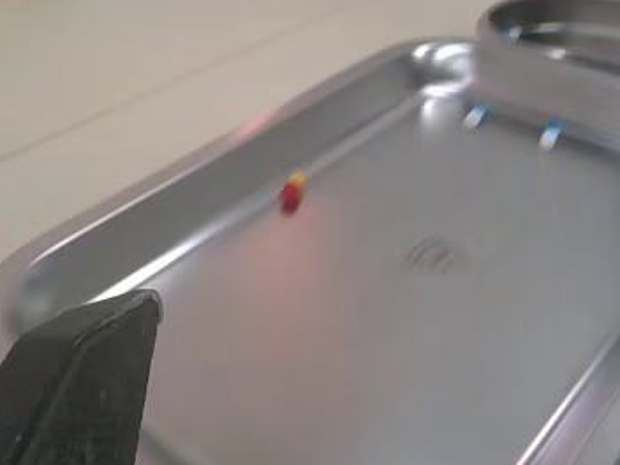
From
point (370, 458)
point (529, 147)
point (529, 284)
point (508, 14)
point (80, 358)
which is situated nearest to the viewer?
point (80, 358)

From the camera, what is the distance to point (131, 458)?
0.089m

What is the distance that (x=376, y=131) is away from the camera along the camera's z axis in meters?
0.348

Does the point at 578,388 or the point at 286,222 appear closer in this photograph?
the point at 578,388

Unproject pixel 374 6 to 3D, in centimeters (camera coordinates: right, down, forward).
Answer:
(4.6, -15.8, 48.7)

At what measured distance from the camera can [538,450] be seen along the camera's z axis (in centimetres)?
19.1

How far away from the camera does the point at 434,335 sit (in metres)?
0.232

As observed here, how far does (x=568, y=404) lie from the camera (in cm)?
20.3

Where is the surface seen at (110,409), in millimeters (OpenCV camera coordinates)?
(-23, 21, 81)

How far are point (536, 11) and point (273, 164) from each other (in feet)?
0.738

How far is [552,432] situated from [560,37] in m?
0.300

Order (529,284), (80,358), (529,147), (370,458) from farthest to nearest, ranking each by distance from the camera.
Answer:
1. (529,147)
2. (529,284)
3. (370,458)
4. (80,358)

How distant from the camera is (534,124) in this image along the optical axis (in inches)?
13.48

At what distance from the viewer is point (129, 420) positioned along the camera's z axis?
88 mm

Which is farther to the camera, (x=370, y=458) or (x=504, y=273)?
(x=504, y=273)

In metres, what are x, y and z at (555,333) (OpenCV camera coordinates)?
(0.082, 0.034, 0.227)

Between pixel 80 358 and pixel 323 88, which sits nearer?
pixel 80 358

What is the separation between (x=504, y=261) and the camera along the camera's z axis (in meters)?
0.260

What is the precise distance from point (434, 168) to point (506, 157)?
3.5 centimetres

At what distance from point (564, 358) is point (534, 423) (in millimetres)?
29

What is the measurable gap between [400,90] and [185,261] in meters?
0.167

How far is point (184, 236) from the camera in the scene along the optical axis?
287mm

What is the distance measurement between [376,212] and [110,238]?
0.351 feet
